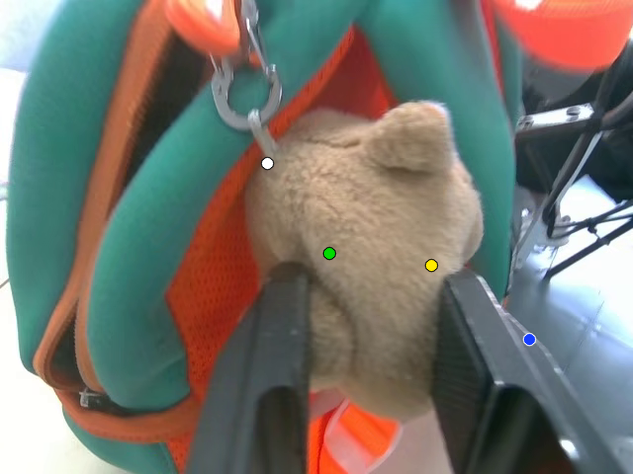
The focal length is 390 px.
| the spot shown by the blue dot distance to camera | 6.6 centimeters |
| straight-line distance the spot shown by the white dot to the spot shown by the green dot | 2.3 centimeters |
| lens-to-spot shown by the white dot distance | 8.3 centimeters |
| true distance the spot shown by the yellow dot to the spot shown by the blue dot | 2.1 centimeters |
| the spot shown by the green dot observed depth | 7.9 centimeters |
